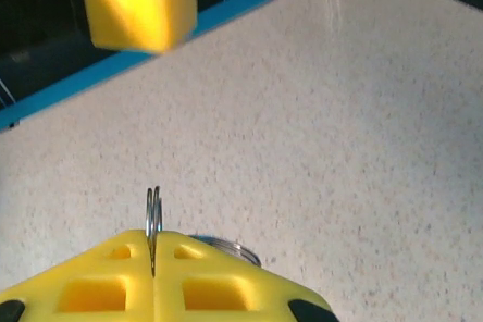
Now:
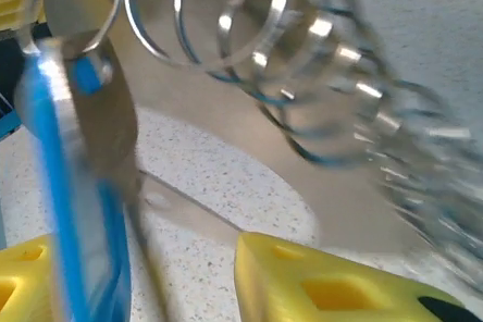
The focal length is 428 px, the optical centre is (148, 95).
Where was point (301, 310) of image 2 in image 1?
on the gripper
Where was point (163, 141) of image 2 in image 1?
[150, 167]
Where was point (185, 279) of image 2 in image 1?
hidden
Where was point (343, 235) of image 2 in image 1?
hidden
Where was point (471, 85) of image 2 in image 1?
[440, 170]
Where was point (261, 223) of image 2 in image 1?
hidden
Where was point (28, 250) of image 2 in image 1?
on the gripper
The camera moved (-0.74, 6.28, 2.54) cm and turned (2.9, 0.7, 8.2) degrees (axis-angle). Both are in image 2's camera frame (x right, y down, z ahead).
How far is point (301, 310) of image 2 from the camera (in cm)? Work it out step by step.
Match in image 1: it moves with the camera, so can't triangulate
Depth ≈ 6.0 cm
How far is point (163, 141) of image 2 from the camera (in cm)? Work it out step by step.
Match in image 1: (150, 167)
Lens distortion: small
With the camera's turn undone = (150, 167) rotated by (-2.9, -0.7, -8.2) degrees = (157, 189)
Disparity in y = 189 - 141 = 48 px
Pixels from centre = 189 - 95 = 94 px
Depth = (focal length × move down - pixels from centre × move ahead) / disparity = (428 × 6.28 - 94 × 2.54) / 48 = (2687.84 - 238.76) / 48 = 2449.08 / 48 = 51.0 cm
